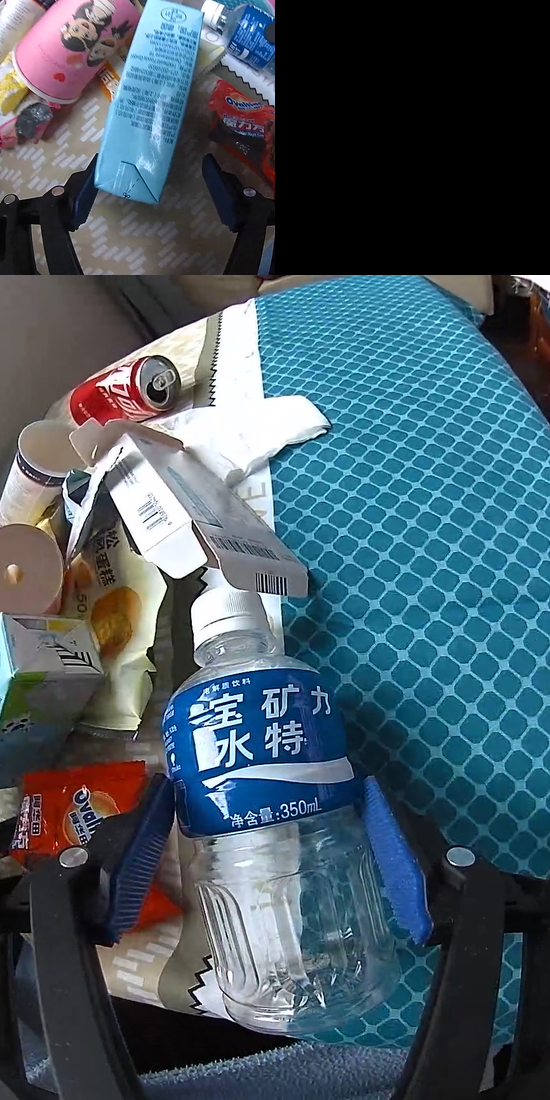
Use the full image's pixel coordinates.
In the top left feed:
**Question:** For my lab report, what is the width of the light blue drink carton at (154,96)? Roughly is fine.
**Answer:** Looks like 4 centimeters.

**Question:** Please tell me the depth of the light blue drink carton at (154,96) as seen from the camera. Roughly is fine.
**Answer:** Looks like 9 centimeters.

